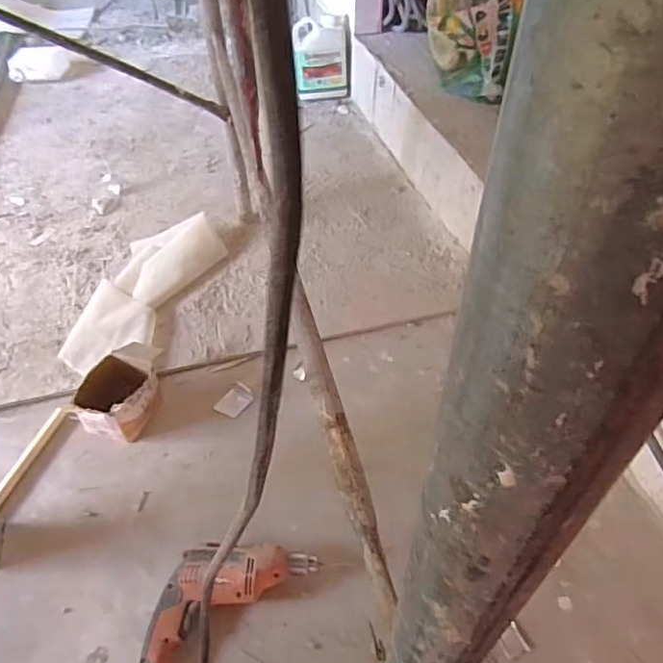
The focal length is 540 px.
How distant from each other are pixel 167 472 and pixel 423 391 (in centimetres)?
51.7

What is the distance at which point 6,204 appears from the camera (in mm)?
1497

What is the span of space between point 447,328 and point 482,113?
25.81 inches

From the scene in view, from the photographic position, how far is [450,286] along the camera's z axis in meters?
1.252

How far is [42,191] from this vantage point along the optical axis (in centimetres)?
154.8

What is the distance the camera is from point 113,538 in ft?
2.960

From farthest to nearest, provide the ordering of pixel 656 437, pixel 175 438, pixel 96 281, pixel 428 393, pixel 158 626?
pixel 96 281, pixel 428 393, pixel 175 438, pixel 656 437, pixel 158 626

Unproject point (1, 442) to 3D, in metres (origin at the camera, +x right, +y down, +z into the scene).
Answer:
(-0.623, 0.208, 1.013)

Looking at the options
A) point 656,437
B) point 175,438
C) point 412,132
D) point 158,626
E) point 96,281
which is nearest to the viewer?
point 158,626

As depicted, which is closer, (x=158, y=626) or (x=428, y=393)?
(x=158, y=626)

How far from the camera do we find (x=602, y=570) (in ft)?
2.815

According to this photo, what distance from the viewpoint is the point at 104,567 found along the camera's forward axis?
0.876m

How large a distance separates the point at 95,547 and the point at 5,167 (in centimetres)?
129.6

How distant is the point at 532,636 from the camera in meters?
0.805

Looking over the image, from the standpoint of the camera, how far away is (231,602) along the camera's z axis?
79.4 cm

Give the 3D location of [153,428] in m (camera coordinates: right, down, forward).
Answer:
(-0.331, 0.179, 1.003)

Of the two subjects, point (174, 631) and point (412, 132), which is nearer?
point (174, 631)

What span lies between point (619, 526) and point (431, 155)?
95.6 cm

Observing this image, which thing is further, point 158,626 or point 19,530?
point 19,530

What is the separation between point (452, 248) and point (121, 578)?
990 millimetres

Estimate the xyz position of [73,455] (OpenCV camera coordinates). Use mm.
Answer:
(-475, 227, 992)

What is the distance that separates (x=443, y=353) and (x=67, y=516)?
2.452 feet

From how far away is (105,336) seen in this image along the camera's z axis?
115.0 cm
